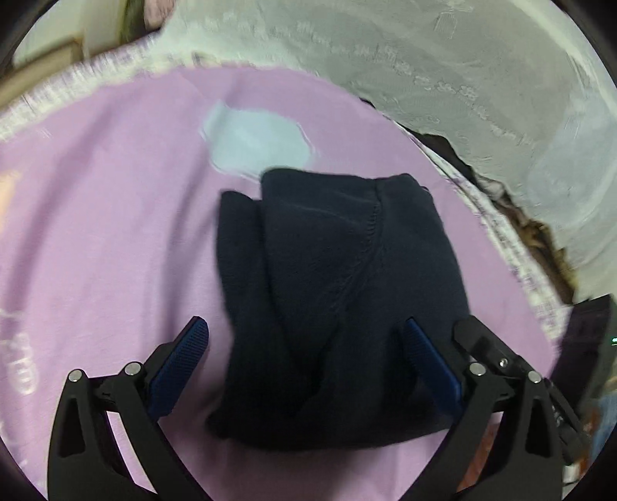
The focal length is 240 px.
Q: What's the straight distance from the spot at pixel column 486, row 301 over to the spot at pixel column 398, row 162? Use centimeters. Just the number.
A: 26.7
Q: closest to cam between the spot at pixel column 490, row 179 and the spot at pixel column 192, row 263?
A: spot at pixel column 192, row 263
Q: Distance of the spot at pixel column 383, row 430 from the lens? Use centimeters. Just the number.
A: 9.4
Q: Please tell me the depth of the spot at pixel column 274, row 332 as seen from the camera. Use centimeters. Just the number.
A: 11.5
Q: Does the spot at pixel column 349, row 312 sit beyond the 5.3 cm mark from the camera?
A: yes
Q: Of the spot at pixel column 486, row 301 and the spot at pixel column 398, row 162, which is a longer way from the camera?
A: spot at pixel column 398, row 162
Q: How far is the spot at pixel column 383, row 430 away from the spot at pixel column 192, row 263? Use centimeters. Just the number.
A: 15.4
